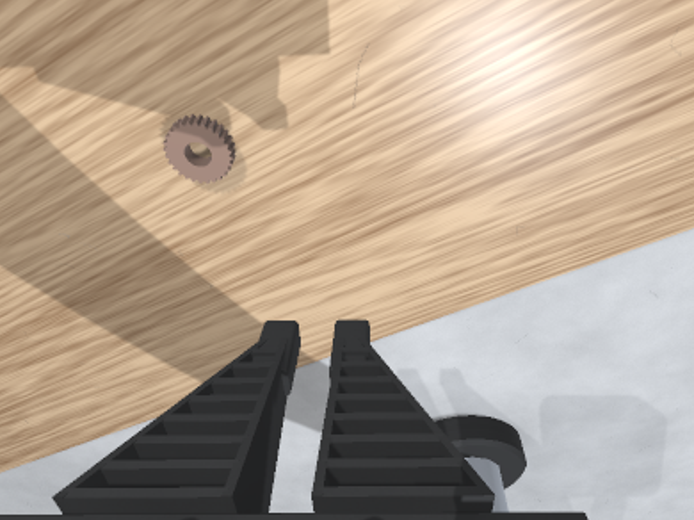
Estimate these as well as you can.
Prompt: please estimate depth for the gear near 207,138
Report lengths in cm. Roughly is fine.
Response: 21 cm

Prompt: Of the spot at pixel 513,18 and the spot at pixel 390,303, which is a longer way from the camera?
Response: the spot at pixel 390,303

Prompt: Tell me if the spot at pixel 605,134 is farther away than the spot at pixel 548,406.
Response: no

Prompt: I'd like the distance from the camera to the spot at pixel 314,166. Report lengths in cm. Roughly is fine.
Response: 22 cm

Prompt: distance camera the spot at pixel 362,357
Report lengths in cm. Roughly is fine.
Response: 13 cm

